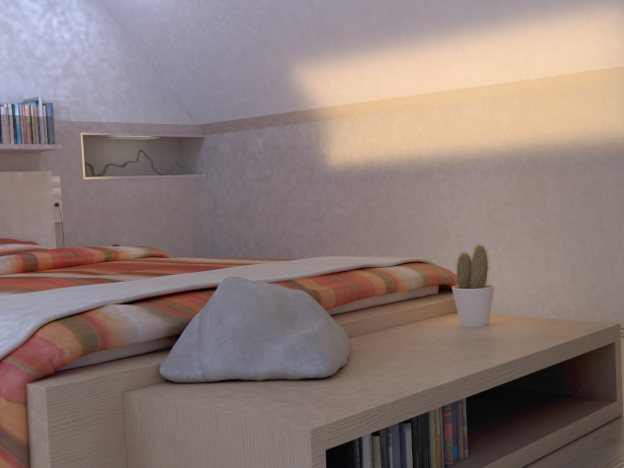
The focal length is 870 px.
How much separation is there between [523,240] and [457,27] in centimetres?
117

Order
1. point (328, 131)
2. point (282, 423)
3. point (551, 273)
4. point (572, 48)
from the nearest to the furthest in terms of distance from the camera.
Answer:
point (282, 423) → point (572, 48) → point (551, 273) → point (328, 131)

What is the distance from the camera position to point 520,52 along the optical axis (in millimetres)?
4368

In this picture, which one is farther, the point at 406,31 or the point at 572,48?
the point at 406,31

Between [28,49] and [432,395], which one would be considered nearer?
[432,395]

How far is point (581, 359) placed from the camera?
2.91m

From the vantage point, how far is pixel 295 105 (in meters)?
5.56

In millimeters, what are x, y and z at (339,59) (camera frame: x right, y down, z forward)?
(160, -1006, 5043)

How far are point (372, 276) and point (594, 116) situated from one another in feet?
6.00

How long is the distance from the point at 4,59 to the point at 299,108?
70.7 inches

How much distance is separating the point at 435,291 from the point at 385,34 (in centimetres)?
183

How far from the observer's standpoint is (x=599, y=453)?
2.48 m

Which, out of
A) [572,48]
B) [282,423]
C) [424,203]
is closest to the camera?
[282,423]

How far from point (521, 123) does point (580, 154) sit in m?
0.37

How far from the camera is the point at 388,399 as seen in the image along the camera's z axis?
1.98m

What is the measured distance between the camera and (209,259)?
4.10 m

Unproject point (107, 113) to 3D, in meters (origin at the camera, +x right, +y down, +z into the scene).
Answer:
(-1.33, -0.79, 5.73)

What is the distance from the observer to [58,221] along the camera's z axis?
5.45 meters

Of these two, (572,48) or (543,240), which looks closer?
(572,48)

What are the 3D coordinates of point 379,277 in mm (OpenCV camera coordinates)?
(242, 156, 3145)

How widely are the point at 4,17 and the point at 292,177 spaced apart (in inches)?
78.9

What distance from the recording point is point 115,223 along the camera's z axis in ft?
18.9

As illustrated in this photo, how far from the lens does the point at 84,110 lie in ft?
18.4
